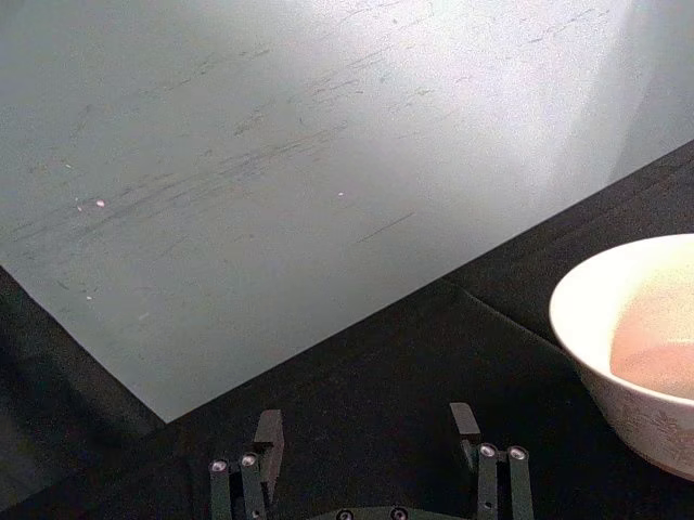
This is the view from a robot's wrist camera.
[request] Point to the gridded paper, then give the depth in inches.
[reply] I can't tell, because I don't see any gridded paper.
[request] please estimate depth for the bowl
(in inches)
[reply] Close to 11 inches.
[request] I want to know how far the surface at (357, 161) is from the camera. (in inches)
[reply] 28 inches.
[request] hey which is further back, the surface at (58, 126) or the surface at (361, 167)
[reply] Looks like the surface at (361, 167).
